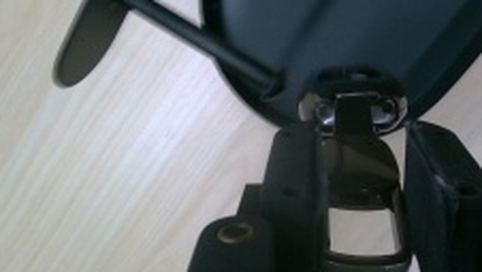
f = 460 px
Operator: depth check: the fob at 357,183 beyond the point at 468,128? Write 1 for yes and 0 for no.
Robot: 0
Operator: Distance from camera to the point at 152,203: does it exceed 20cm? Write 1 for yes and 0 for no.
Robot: 1
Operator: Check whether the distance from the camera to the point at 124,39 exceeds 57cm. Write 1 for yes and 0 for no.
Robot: 0
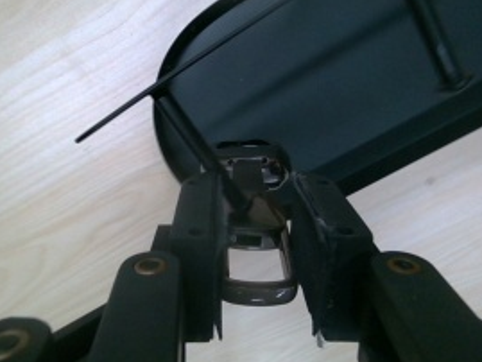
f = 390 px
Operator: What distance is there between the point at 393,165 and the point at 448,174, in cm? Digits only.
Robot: 4.7
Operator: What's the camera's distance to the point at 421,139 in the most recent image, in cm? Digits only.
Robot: 28.8
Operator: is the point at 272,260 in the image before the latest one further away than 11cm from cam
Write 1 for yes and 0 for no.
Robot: 0
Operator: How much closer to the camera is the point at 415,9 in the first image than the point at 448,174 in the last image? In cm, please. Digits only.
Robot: 4.4
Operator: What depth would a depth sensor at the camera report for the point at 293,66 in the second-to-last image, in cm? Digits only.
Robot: 28.0
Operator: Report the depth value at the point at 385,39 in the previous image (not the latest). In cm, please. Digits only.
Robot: 26.6
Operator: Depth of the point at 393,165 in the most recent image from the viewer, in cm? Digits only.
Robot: 29.0
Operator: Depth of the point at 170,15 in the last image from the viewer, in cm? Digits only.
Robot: 26.0
